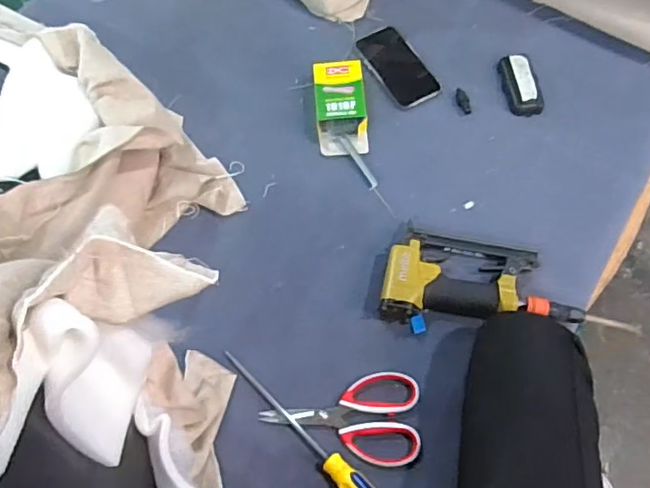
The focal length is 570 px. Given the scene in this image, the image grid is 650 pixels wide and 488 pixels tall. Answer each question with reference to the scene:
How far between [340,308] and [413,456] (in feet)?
0.662

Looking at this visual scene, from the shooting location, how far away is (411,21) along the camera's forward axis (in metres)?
0.947

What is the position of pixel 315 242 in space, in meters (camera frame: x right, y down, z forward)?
(-0.013, -0.003, 0.800)

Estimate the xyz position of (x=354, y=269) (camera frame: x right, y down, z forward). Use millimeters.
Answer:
(41, 34, 774)

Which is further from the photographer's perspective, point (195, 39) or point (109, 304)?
point (195, 39)

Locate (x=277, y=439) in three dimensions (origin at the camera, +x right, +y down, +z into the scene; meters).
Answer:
(-0.055, 0.231, 0.682)

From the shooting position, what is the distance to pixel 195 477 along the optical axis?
667 mm

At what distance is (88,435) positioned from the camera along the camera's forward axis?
459 millimetres

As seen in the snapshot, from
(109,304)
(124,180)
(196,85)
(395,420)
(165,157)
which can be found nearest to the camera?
(109,304)

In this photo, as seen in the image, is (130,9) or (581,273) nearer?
(581,273)

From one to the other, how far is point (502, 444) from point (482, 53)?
62.2cm

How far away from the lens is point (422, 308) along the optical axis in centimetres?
73.3

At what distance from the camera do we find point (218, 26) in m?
0.983

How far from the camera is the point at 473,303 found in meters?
0.736

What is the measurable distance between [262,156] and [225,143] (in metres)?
0.064

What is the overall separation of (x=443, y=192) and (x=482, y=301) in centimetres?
17.6

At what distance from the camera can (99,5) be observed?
40.02 inches

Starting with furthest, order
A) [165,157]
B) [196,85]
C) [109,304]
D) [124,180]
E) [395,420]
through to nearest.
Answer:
[196,85]
[165,157]
[124,180]
[395,420]
[109,304]

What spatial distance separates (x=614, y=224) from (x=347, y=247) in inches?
14.60

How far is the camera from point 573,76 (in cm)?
86.4

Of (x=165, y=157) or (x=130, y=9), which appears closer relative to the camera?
(x=165, y=157)

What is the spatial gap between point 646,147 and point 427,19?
0.405m

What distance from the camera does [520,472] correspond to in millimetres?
513
